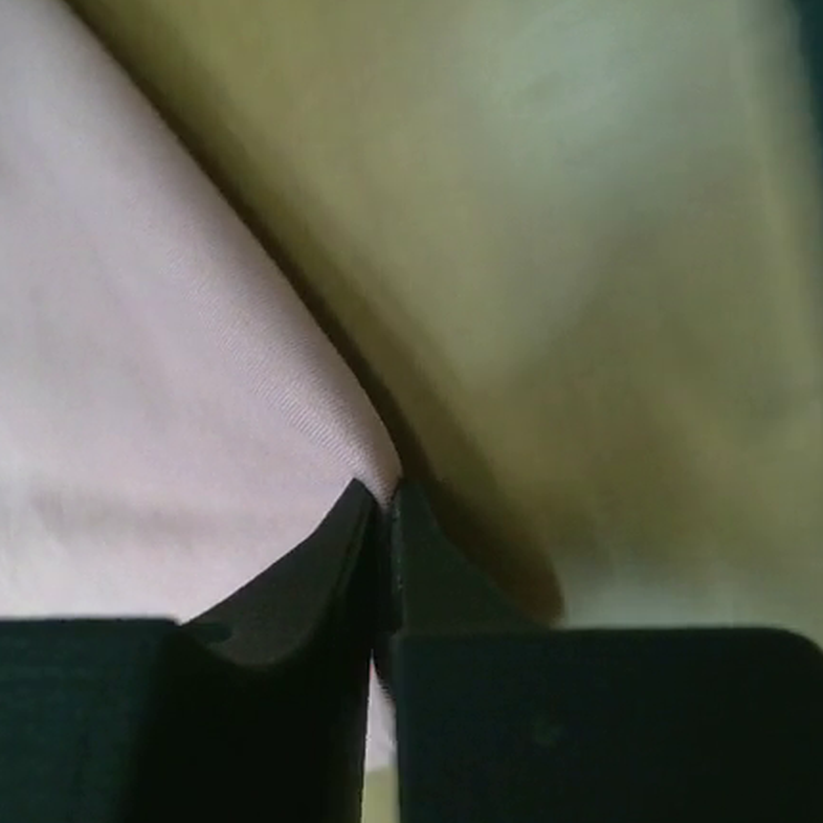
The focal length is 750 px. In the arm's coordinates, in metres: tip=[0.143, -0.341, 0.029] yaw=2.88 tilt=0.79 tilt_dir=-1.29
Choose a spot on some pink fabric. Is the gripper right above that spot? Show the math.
Pink fabric: pixel (115, 412)
Spot straight below the gripper: (423, 468)
Gap right in the picture ~ -0.079 m
Gap up in the picture ~ 0.007 m
Picture right, in the arm's axes = (cos(yaw), sin(yaw)) = (cos(2.88), sin(2.88)) = (-0.966, 0.259)
Picture up, in the arm's axes = (-sin(yaw), cos(yaw)) = (-0.259, -0.966)
Move = gap right * picture right + gap up * picture up = -0.079 * (-0.966, 0.259) + 0.007 * (-0.259, -0.966) = (0.075, -0.027) m
Goal = tip + move = (0.143, -0.341) + (0.075, -0.027) = (0.218, -0.368) m
Distance to move = sqrt(0.075**2 + (-0.027)**2) = 0.080 m
Lined up (within 0.02 m)? 0.080 >= 0.02, so no
